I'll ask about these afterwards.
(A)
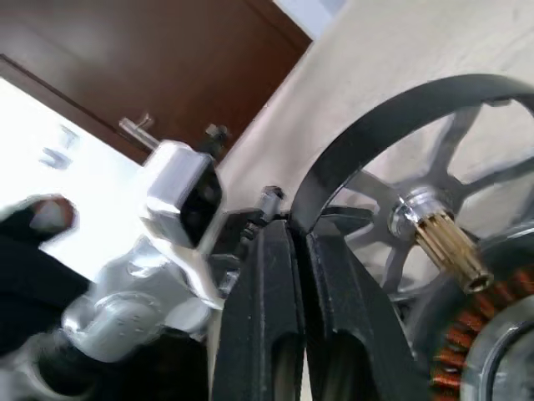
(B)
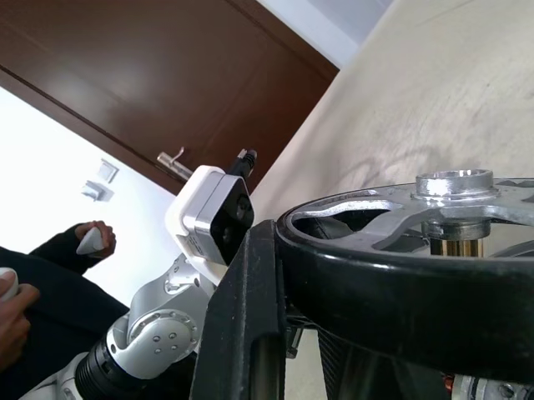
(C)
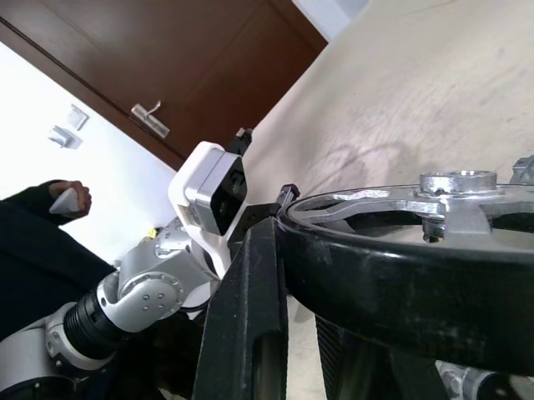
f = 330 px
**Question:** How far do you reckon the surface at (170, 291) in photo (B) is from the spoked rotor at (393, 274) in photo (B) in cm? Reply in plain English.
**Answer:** Taking depth into account, the surface at (170, 291) in photo (B) and the spoked rotor at (393, 274) in photo (B) are 19.9 cm apart.

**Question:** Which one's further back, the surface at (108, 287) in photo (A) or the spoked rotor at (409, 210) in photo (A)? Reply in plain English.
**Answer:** Between the surface at (108, 287) in photo (A) and the spoked rotor at (409, 210) in photo (A), the greater distance from the camera belongs to the surface at (108, 287) in photo (A).

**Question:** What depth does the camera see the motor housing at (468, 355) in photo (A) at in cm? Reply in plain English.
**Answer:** The scene depth at the motor housing at (468, 355) in photo (A) is 12.2 cm.

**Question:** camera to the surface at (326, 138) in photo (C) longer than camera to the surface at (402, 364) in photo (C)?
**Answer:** yes

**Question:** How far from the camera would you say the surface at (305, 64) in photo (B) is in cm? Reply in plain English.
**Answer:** The distance from the camera to the surface at (305, 64) in photo (B) is 125.2 cm.

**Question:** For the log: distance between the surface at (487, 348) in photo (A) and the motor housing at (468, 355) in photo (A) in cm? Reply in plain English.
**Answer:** The distance of the surface at (487, 348) in photo (A) from the motor housing at (468, 355) in photo (A) is about 0.7 cm.

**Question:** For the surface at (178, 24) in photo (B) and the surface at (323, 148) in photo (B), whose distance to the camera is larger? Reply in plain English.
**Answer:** Of the surface at (178, 24) in photo (B) and the surface at (323, 148) in photo (B), the one farther from the camera is the surface at (178, 24) in photo (B).

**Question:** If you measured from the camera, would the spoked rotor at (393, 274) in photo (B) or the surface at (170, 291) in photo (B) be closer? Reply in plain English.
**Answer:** Comparing the spoked rotor at (393, 274) in photo (B) and the surface at (170, 291) in photo (B), the smaller distance from the camera belongs to the spoked rotor at (393, 274) in photo (B).

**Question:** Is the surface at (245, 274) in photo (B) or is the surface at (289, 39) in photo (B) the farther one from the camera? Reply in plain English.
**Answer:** Between the surface at (245, 274) in photo (B) and the surface at (289, 39) in photo (B), the object deeper in the scene is the surface at (289, 39) in photo (B).

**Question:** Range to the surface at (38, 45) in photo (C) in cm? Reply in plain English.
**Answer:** The camera is separated from the surface at (38, 45) in photo (C) by 119.7 cm.

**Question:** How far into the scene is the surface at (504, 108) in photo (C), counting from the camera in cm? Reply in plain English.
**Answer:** From where the picture was taken, the surface at (504, 108) in photo (C) is about 23.3 cm away.

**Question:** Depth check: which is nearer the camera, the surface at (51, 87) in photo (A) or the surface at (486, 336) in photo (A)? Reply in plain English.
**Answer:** Looking at the surface at (51, 87) in photo (A) and the surface at (486, 336) in photo (A), the camera sits closer to the surface at (486, 336) in photo (A).

